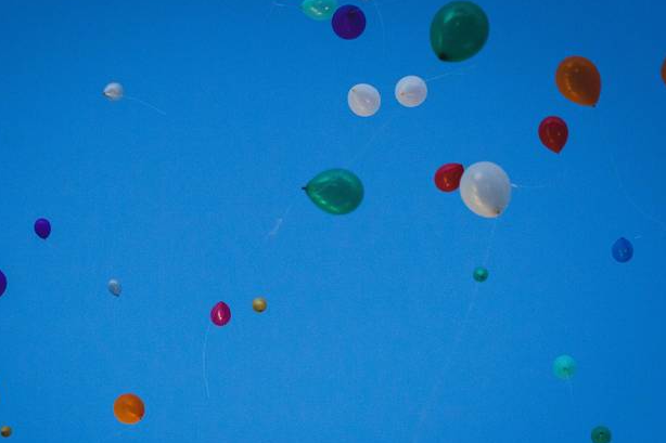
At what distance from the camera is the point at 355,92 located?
11.9 meters

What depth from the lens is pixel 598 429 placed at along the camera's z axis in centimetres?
1325

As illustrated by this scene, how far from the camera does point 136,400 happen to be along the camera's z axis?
12.3m

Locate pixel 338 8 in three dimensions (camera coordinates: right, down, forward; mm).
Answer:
(66, -2625, 11501)

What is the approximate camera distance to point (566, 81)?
10.5 meters

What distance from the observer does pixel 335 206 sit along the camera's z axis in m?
10.6

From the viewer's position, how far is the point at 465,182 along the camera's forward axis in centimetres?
1055

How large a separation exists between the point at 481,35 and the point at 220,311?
548 centimetres

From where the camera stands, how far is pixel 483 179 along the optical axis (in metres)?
10.4

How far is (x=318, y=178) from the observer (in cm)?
1058

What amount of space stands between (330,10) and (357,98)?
116cm

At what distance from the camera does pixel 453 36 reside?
9.85 metres

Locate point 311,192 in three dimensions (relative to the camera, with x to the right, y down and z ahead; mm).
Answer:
(-245, -334, 10561)

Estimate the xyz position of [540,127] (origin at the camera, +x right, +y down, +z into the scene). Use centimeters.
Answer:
(250, -114, 1144)
